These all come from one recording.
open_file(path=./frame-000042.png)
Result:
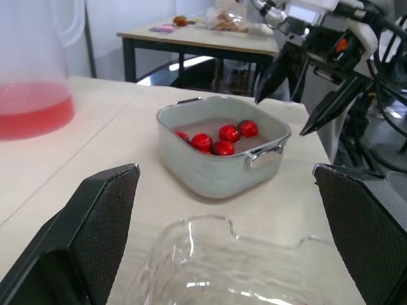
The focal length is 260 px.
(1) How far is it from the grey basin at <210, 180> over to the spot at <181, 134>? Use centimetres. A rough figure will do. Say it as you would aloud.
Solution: Nine centimetres
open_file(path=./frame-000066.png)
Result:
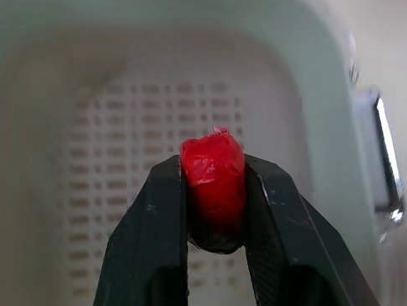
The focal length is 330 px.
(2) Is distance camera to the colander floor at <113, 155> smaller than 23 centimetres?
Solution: Yes
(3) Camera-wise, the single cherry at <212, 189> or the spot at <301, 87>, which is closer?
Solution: The single cherry at <212, 189>
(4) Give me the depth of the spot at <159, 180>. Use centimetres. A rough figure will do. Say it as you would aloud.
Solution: Seven centimetres
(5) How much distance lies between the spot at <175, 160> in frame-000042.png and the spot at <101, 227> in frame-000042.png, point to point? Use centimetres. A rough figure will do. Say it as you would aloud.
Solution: Twenty-seven centimetres
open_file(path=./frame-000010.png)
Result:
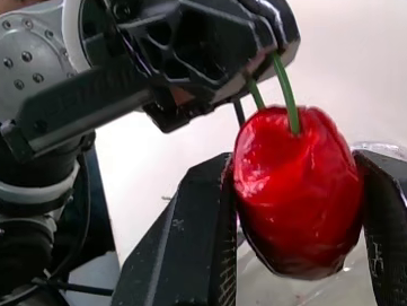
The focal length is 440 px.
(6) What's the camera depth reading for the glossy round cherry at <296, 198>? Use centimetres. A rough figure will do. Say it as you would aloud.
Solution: Eight centimetres
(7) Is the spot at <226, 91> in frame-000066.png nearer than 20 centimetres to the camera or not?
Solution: Yes
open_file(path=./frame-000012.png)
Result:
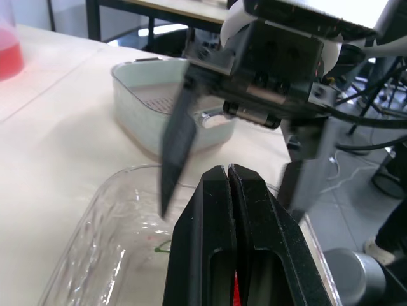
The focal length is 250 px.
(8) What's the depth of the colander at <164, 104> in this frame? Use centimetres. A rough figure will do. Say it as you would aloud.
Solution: Thirty-eight centimetres
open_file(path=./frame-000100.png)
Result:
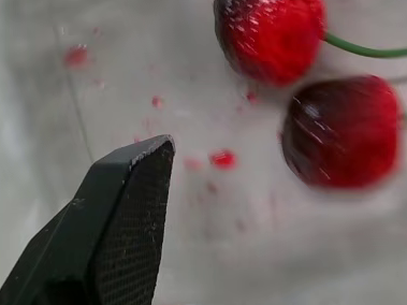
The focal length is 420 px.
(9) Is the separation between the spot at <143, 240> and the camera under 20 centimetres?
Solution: Yes
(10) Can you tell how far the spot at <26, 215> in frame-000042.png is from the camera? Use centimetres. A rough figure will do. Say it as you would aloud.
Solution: Twenty-nine centimetres
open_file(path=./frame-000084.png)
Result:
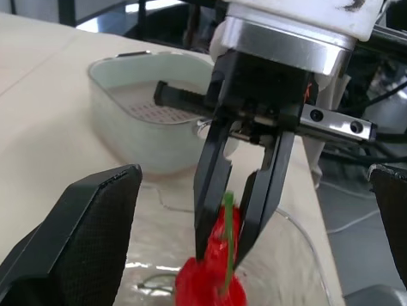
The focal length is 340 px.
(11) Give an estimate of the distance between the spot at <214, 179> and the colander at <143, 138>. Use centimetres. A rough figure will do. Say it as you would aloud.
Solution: Seventeen centimetres
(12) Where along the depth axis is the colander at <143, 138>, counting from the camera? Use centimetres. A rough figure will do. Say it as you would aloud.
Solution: Thirty-two centimetres
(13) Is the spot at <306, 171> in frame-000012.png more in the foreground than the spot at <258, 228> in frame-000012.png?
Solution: No
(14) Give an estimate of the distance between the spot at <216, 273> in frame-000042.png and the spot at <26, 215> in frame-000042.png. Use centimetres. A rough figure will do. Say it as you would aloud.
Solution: Twenty-two centimetres
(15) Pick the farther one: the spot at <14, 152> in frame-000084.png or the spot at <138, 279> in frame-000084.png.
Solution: The spot at <14, 152> in frame-000084.png
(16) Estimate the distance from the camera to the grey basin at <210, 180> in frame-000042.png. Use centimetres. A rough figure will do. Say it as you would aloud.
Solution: Thirty centimetres
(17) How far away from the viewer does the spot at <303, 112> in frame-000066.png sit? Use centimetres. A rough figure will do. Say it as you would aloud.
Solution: Fourteen centimetres
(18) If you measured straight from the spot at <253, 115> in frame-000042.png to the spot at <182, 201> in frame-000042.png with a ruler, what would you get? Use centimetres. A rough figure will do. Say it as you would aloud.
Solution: Eighteen centimetres
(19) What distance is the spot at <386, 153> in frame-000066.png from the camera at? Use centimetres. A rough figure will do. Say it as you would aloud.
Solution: Twelve centimetres
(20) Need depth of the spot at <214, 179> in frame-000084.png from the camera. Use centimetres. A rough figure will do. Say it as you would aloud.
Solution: Seventeen centimetres
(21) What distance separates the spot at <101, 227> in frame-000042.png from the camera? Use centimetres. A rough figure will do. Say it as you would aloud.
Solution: Seven centimetres
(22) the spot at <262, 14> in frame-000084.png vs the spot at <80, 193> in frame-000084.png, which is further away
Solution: The spot at <262, 14> in frame-000084.png
